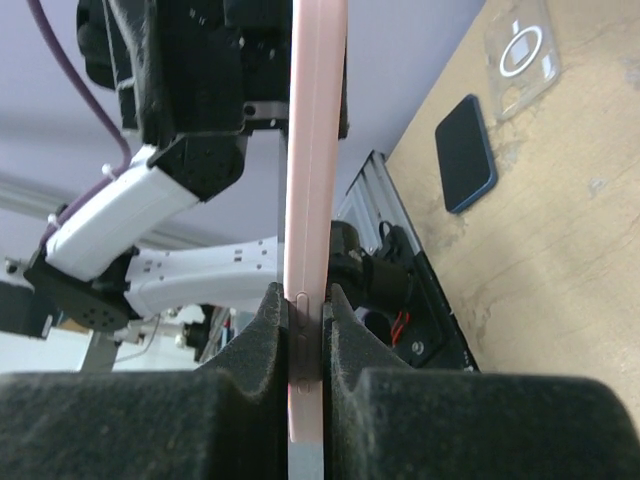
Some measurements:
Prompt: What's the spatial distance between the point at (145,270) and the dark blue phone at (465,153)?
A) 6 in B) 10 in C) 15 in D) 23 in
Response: C

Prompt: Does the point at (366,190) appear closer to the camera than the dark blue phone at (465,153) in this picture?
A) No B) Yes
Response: A

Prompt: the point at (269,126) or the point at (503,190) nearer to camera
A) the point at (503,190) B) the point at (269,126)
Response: B

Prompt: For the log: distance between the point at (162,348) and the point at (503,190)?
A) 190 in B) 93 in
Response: B

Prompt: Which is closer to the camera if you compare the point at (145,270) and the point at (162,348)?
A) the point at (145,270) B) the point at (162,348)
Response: A

